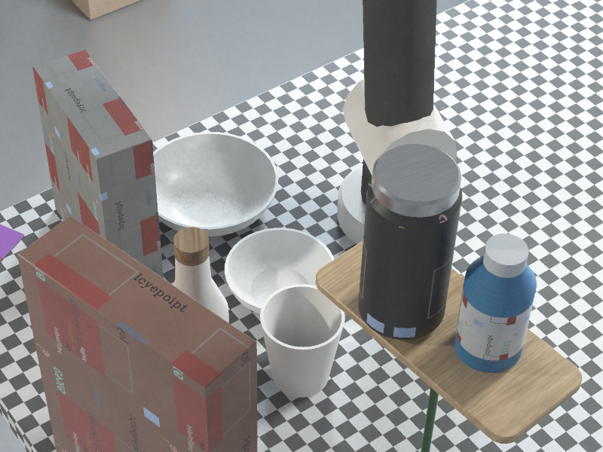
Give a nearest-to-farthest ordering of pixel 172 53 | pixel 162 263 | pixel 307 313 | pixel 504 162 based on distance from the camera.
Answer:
pixel 307 313 → pixel 162 263 → pixel 504 162 → pixel 172 53

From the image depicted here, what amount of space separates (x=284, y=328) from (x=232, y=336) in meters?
0.333

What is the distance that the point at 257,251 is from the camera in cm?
141.2

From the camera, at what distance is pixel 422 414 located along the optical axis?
129.2 centimetres

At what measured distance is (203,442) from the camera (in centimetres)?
100.1

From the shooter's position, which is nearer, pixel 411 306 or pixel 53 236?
pixel 411 306

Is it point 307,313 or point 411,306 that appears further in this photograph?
point 307,313

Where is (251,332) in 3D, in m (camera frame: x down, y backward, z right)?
(0.109, -1.359, -0.051)

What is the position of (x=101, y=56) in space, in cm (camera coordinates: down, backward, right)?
(-33.4, -262.7, -39.6)

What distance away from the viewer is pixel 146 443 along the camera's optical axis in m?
1.075

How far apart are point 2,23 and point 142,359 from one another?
1844mm

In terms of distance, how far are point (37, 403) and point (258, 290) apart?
0.844 ft

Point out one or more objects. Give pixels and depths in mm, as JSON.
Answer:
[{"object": "bottle", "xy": [496, 306], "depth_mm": 926}]

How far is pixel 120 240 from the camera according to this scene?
1.328m

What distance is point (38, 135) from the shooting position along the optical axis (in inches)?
97.03

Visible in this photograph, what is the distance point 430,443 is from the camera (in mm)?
1120

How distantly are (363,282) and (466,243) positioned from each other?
49.2cm

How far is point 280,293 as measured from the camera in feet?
4.196
